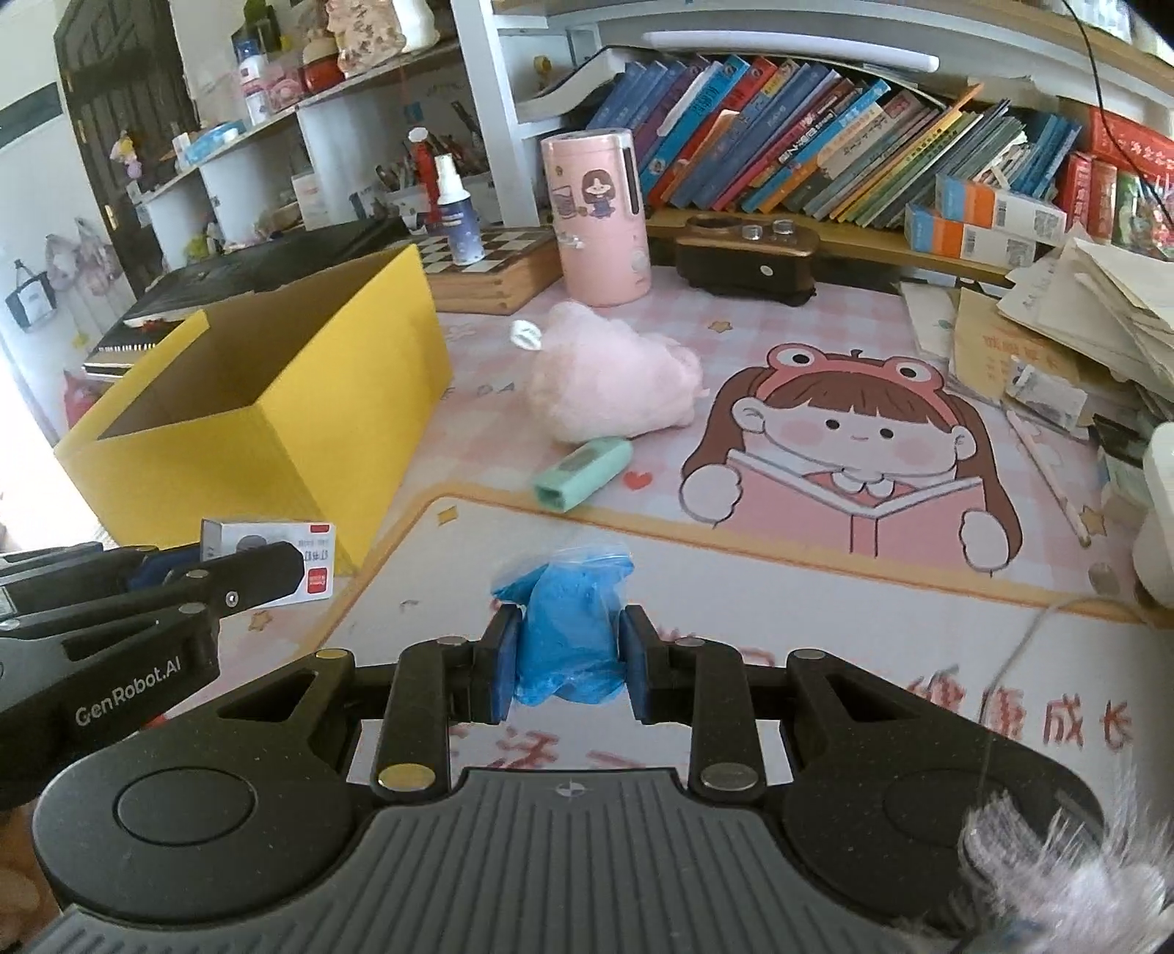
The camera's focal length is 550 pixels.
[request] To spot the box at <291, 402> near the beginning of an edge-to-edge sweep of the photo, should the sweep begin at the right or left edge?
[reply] left
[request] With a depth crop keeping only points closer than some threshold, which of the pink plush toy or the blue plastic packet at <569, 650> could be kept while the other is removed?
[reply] the blue plastic packet
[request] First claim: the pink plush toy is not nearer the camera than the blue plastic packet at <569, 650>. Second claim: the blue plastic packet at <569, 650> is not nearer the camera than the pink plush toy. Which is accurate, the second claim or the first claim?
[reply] the first claim
